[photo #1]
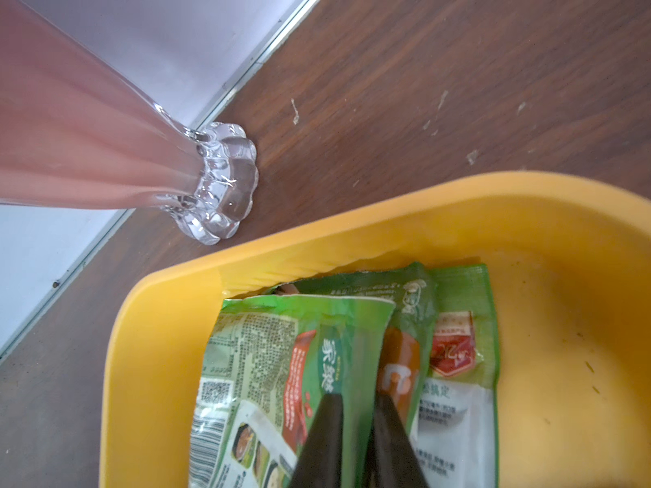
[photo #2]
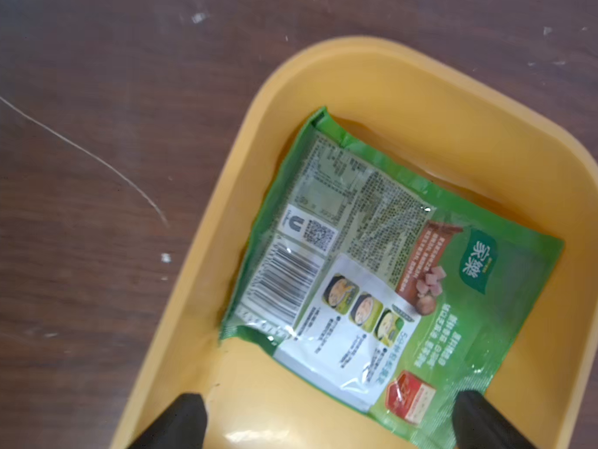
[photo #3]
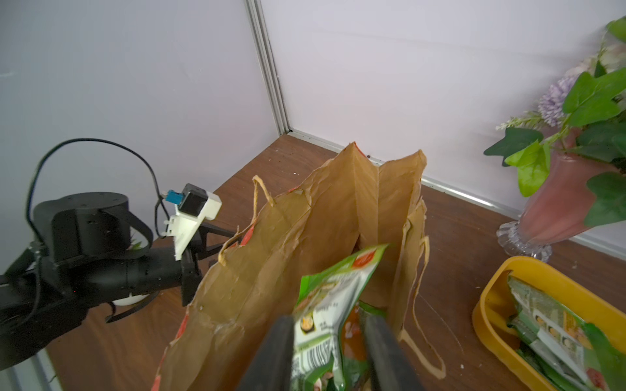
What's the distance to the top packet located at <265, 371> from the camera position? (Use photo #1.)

The picture puts the top packet located at <265, 371> at a depth of 11.8 centimeters.

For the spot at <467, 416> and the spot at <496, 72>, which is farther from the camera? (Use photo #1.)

Ranking the spot at <467, 416> and the spot at <496, 72> by depth, the farther comes out as the spot at <496, 72>.

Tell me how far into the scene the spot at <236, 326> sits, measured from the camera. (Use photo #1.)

The spot at <236, 326> lies at roughly 13.6 centimeters from the camera.

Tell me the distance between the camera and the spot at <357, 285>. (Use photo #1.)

The camera sees the spot at <357, 285> at a depth of 12.1 centimeters.

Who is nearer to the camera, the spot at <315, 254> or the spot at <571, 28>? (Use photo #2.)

Of the spot at <315, 254> and the spot at <571, 28>, the lower depth value goes to the spot at <315, 254>.

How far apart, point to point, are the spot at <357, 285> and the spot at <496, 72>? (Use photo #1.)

A straight line from the spot at <357, 285> to the spot at <496, 72> would be 11.7 centimeters long.

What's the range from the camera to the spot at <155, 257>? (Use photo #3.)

The distance from the camera to the spot at <155, 257> is 28.9 centimeters.

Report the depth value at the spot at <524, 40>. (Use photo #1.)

The camera sees the spot at <524, 40> at a depth of 12.3 centimeters.

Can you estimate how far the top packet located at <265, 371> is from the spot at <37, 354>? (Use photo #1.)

The distance separating the spot at <37, 354> and the top packet located at <265, 371> is roughly 44.5 centimeters.

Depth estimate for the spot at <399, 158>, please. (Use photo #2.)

From where the picture was taken, the spot at <399, 158> is about 17.6 centimeters away.

